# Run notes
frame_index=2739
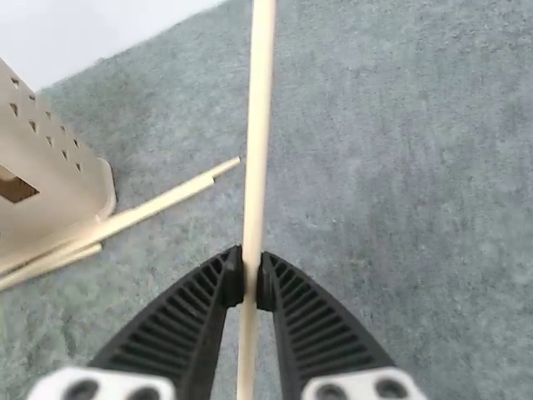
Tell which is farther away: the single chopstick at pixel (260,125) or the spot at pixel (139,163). the spot at pixel (139,163)
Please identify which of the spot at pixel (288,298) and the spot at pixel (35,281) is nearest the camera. the spot at pixel (288,298)
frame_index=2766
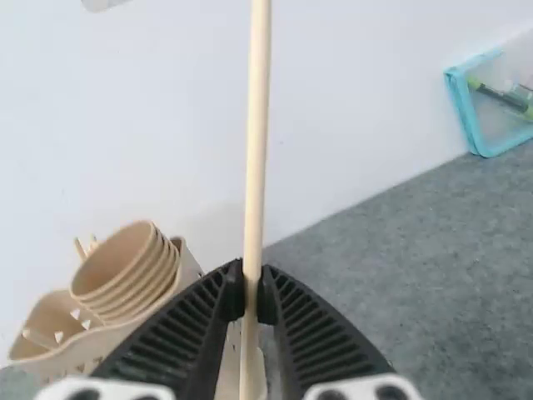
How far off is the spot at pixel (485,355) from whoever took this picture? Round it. about 29 centimetres
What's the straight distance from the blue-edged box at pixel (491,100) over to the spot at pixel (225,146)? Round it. about 32 centimetres
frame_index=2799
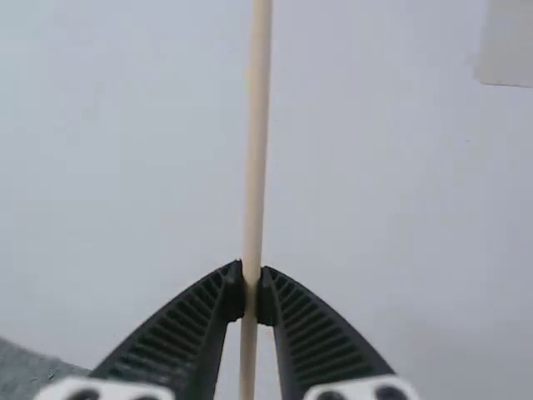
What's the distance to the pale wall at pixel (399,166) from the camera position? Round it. about 28 centimetres
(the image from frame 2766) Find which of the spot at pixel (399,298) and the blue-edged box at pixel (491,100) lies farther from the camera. the blue-edged box at pixel (491,100)
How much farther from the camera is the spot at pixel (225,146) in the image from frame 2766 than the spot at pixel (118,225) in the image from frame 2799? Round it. 7 centimetres
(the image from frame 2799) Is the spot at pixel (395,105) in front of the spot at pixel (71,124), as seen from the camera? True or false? true
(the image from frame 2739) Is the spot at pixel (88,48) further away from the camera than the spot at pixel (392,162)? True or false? true
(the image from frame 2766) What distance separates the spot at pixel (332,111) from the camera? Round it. about 45 centimetres
